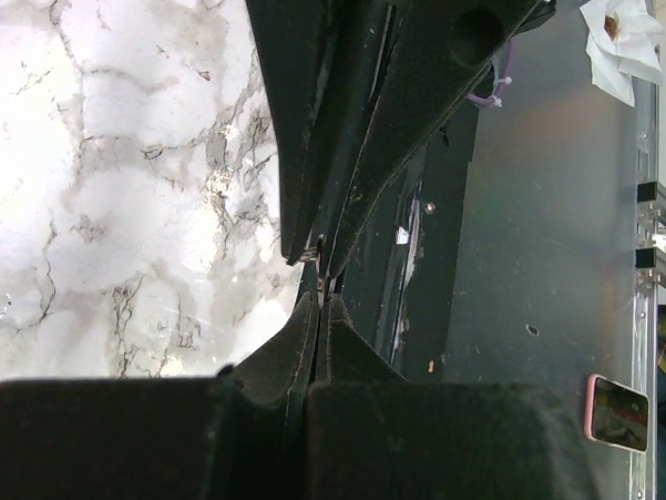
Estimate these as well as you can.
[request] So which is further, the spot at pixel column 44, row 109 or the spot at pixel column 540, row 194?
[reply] the spot at pixel column 540, row 194
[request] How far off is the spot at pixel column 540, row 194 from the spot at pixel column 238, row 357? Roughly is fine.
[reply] around 41 centimetres
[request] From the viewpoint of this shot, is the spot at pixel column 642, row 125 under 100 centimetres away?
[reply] yes
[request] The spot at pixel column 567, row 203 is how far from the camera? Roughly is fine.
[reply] around 55 centimetres
